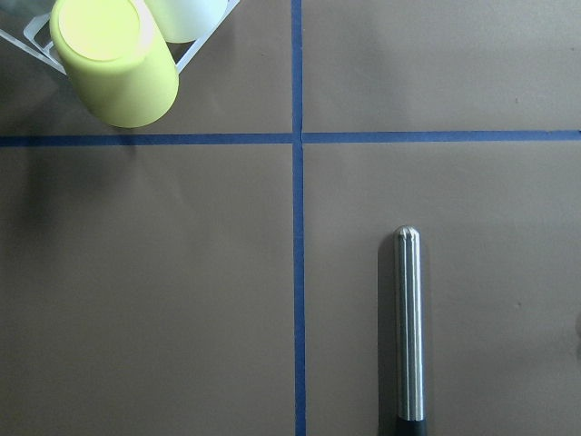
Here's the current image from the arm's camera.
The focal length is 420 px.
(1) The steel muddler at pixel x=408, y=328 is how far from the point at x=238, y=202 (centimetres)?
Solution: 19.2 centimetres
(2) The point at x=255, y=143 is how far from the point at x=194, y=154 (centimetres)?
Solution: 5.8 centimetres
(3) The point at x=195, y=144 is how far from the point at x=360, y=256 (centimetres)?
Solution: 18.6 centimetres
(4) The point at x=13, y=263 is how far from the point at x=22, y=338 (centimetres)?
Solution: 7.0 centimetres
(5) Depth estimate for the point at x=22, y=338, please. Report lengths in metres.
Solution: 0.393 metres
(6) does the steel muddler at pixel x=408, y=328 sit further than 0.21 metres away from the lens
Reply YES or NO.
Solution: YES
